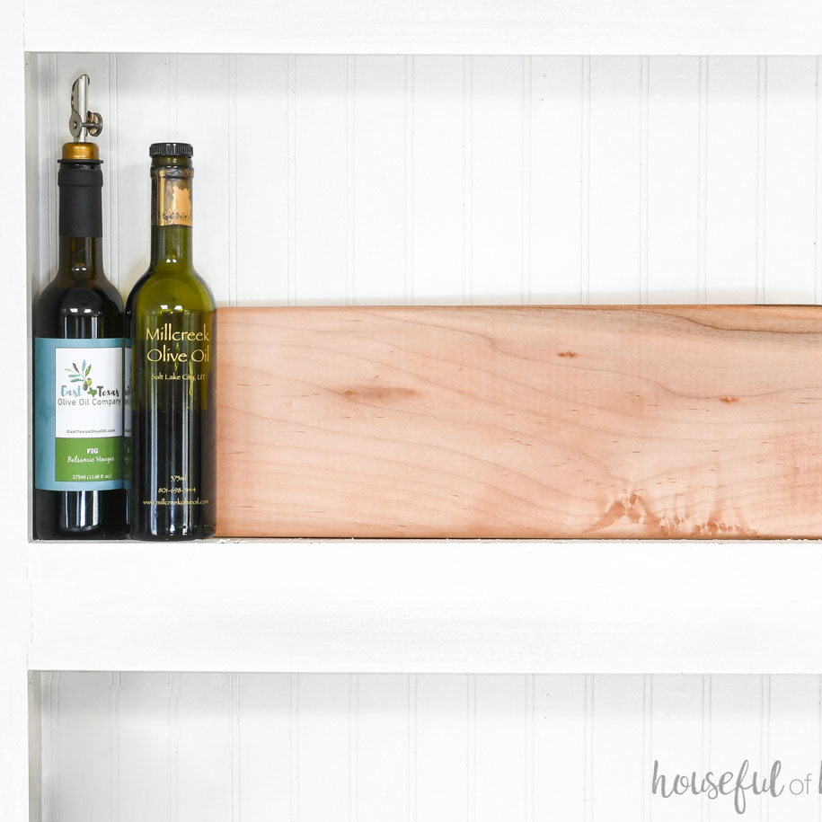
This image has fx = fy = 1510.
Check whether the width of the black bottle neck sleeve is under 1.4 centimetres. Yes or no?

No

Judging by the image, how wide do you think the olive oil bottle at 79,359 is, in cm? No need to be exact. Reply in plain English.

The true width of the olive oil bottle at 79,359 is 6 centimetres.

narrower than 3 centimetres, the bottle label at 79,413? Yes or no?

No

